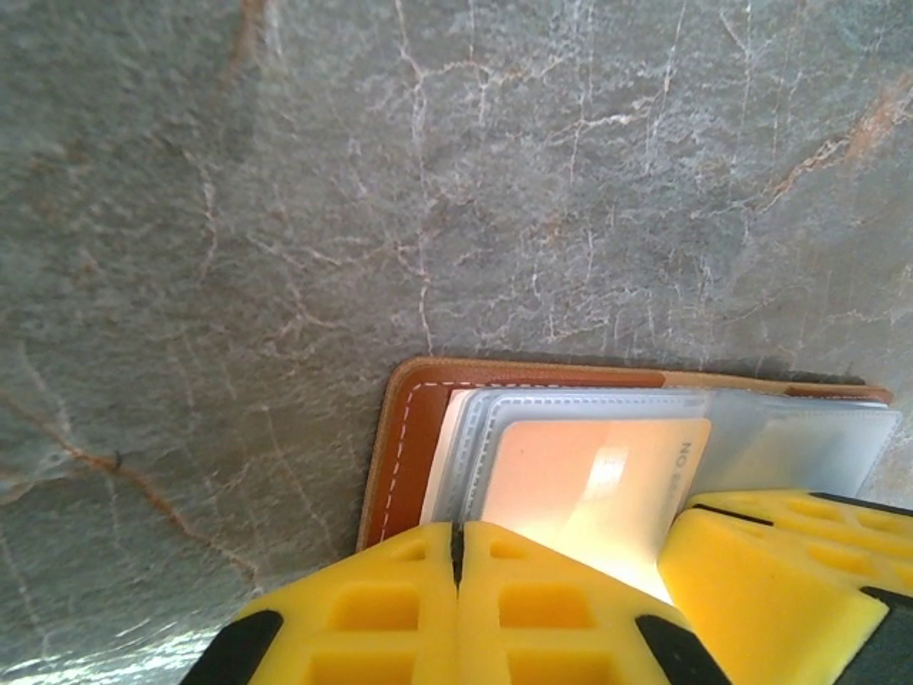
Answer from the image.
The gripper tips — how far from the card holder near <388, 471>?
Approximately 2.0 centimeters.
